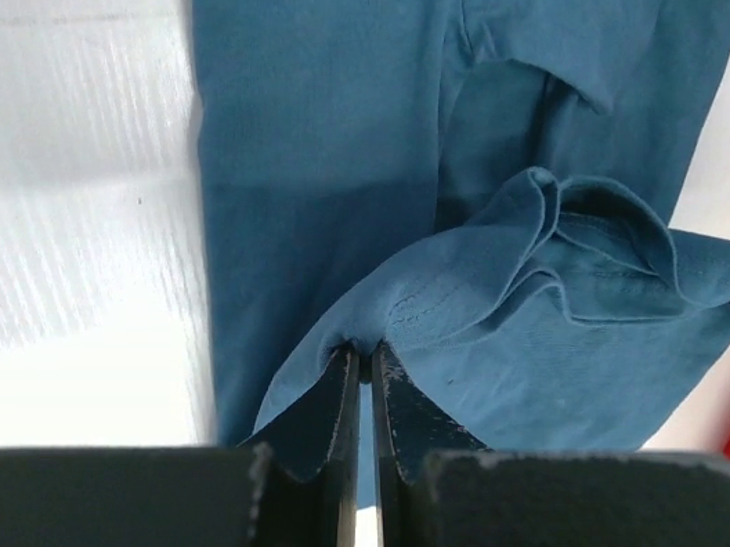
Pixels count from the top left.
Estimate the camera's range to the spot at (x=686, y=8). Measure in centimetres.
Approximately 23.8 centimetres.
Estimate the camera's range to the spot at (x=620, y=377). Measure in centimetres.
Approximately 26.3 centimetres.
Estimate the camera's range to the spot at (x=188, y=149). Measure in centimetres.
Approximately 18.2 centimetres.
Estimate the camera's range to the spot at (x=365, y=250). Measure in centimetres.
Approximately 20.6 centimetres.
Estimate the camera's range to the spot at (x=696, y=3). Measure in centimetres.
Approximately 23.9 centimetres.
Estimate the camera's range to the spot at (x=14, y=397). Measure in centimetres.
Approximately 19.3 centimetres.
